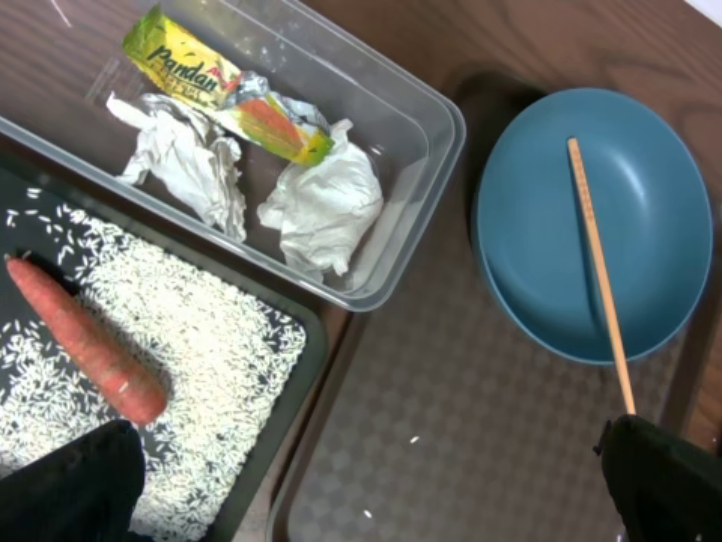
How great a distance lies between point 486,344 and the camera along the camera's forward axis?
0.379 m

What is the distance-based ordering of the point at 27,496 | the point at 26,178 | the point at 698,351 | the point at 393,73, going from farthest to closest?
the point at 698,351 > the point at 26,178 > the point at 393,73 > the point at 27,496

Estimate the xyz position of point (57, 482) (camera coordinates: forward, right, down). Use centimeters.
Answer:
(7.4, -4.6, 3.2)

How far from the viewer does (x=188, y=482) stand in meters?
0.322

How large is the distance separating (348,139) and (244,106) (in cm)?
7.1

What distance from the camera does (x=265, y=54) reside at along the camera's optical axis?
0.317 meters

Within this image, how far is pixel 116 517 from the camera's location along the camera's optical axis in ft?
0.296

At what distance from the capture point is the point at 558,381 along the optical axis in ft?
1.285

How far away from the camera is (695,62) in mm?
449

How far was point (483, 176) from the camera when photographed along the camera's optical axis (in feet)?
1.097

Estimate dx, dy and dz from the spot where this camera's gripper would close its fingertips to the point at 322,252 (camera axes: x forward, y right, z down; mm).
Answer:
(237, -27, -47)

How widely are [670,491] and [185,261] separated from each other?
12.13 inches

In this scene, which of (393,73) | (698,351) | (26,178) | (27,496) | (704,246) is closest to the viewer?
(27,496)

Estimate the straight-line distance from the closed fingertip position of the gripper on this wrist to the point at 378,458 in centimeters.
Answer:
27.7

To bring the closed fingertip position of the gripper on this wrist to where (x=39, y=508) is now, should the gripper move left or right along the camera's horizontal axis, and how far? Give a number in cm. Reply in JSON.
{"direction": "left", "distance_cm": 4.7}

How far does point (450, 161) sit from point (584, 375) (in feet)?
0.766

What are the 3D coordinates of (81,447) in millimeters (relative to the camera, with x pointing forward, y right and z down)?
(81, -46, 29)

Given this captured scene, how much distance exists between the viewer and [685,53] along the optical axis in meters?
0.446

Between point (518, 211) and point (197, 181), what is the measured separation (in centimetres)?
24.1

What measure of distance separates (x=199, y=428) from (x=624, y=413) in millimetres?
339

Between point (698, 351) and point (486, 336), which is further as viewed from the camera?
point (698, 351)

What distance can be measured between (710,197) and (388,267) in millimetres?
349

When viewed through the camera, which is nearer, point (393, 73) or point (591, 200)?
point (393, 73)

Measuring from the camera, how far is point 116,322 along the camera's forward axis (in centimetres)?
31.6

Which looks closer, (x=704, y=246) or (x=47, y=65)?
(x=47, y=65)

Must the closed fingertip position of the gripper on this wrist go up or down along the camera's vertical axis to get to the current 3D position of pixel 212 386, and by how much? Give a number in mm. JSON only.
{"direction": "down", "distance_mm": 43}

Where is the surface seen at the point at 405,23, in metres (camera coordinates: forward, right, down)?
(0.379, 0.035, -0.193)
